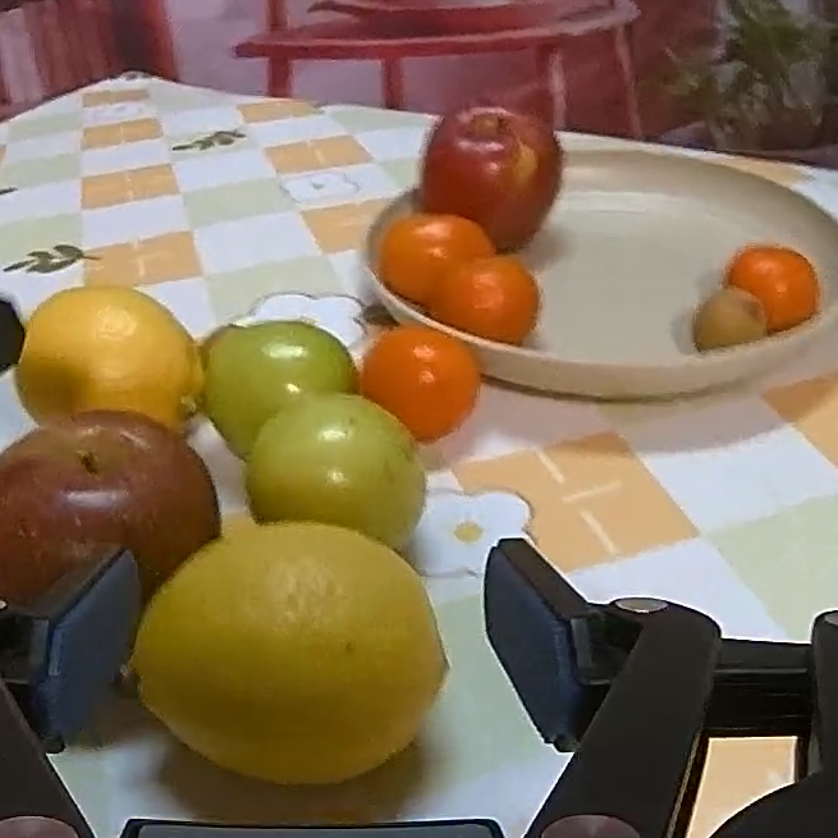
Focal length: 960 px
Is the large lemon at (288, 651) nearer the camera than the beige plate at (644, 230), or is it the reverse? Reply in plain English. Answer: In the depth comparison of the large lemon at (288, 651) and the beige plate at (644, 230), the closer one is the large lemon.
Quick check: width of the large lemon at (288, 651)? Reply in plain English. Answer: Measured across, the large lemon at (288, 651) comes to 5.8 cm.
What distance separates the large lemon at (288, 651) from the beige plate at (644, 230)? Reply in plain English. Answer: The large lemon at (288, 651) and the beige plate at (644, 230) are 30.0 cm apart.
